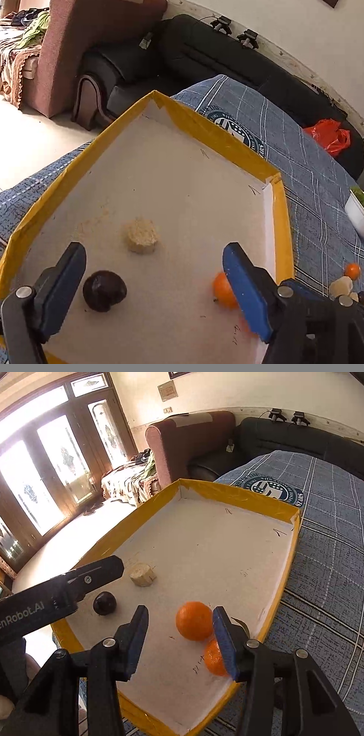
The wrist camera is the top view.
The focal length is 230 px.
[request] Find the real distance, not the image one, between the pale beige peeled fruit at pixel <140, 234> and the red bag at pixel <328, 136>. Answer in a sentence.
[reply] In the real scene, the pale beige peeled fruit at pixel <140, 234> and the red bag at pixel <328, 136> are separated by 126.2 cm, point to point.
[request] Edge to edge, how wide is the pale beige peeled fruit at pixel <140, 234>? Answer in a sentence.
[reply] The pale beige peeled fruit at pixel <140, 234> has a width of 2.7 cm.
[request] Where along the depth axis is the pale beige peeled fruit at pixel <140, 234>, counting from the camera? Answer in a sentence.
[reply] The depth at the pale beige peeled fruit at pixel <140, 234> is 17.8 cm.
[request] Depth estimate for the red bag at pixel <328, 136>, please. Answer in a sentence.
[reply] The distance from the camera to the red bag at pixel <328, 136> is 94.9 cm.
